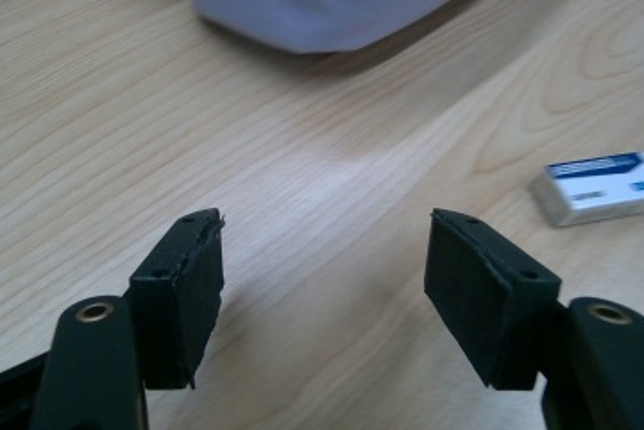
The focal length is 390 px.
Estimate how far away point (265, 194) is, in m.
0.133
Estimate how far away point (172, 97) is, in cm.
15.6
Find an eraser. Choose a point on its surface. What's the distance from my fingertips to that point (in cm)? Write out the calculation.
Where the fingertips would meet: at (321, 241), depth: about 11.4 cm
Eraser: at (601, 185), depth: about 12.0 cm
Ahead = object depth - fingertip depth = 12.0 - 11.4 = 0.6 cm
Right of the fingertips: about 8.8 cm
Down from the fingertips: about -1.7 cm
Total distance = sqrt(ahead^2 + right^2 + down^2) = sqrt(0.6^2 + 8.8^2 + (-1.7)^2) = 9.0 cm
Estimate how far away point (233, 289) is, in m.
0.116
